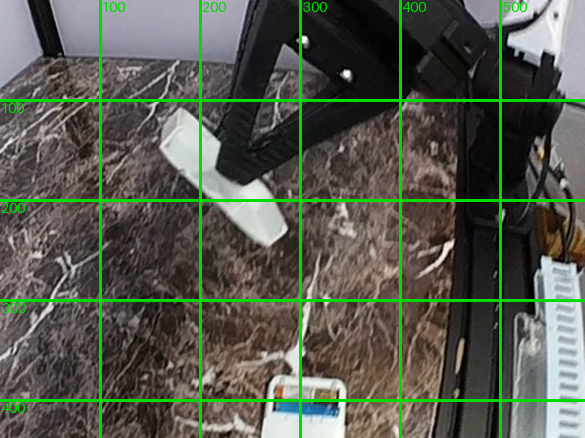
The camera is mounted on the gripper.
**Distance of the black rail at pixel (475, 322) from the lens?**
35.7 cm

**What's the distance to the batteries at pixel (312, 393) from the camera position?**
30.4 cm

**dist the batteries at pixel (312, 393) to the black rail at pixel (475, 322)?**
15.0 cm

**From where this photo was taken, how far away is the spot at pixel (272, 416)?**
29.0 cm

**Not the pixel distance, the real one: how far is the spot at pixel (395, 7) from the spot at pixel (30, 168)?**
51.0 cm

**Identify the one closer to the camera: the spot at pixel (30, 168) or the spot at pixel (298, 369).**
the spot at pixel (298, 369)

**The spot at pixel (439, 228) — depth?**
42.9 cm

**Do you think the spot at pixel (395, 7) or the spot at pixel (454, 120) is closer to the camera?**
the spot at pixel (395, 7)

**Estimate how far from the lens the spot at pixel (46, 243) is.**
41.6 cm

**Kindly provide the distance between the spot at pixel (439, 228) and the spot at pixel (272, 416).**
23.8 cm

